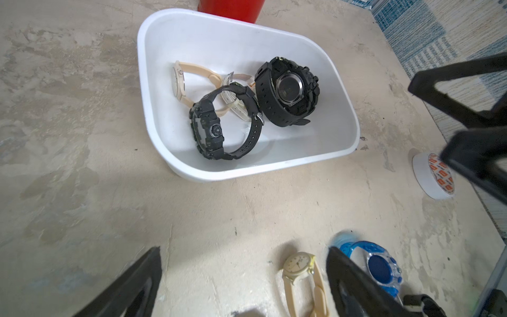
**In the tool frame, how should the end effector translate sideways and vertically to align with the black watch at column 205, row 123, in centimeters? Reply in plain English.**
To line the gripper up with the black watch at column 205, row 123 in its own frame, it should move 3.6cm left and 3.9cm up.

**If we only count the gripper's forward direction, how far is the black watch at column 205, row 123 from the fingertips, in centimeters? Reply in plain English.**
In the gripper's forward direction, the gap from the tips to the black watch at column 205, row 123 measures 9.0cm.

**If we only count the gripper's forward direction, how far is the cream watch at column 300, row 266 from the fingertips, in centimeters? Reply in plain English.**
In the gripper's forward direction, the gap from the tips to the cream watch at column 300, row 266 measures 4.8cm.

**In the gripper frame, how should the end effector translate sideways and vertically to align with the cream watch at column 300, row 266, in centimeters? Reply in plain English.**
The in-plane displacement from the gripper axis to the cream watch at column 300, row 266 amounts to 5.5cm right and 8.6cm down.

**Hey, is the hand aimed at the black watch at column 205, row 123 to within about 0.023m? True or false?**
False

